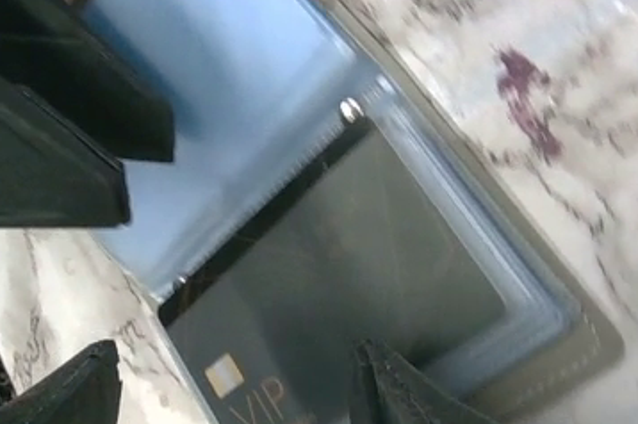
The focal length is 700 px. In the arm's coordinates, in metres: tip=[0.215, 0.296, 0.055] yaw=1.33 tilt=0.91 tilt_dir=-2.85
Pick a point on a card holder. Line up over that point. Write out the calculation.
Card holder: pixel (323, 216)
Spot straight below the gripper: (302, 333)
Error right in the image ≈ 0.007 m
Error up in the image ≈ 0.030 m
Image right, in the arm's axes = (cos(yaw), sin(yaw)) = (cos(1.33), sin(1.33)) = (0.238, 0.971)
Image up, in the arm's axes = (-sin(yaw), cos(yaw)) = (-0.971, 0.238)
Move = error right × image right + error up × image up = 0.007 × (0.238, 0.971) + 0.030 × (-0.971, 0.238) = (-0.027, 0.014) m
Target = tip + move = (0.215, 0.296) + (-0.027, 0.014) = (0.188, 0.310) m
Length of the move = √((-0.027)² + 0.014²) = 0.030 m
Lined up to begin with (within 0.02 m)? 0.030 ≥ 0.02, so no
